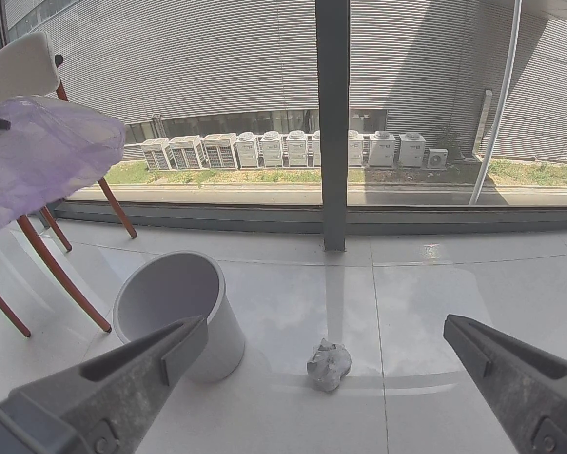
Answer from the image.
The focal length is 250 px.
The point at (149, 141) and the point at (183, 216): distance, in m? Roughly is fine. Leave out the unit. 0.31
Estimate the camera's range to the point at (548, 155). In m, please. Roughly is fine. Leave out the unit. 0.57
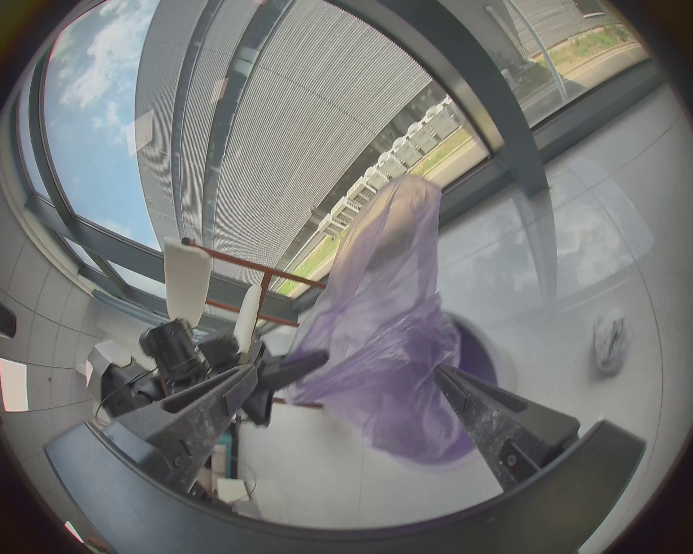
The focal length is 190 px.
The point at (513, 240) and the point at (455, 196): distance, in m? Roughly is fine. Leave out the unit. 0.21
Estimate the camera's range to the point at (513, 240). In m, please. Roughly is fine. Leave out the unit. 0.35
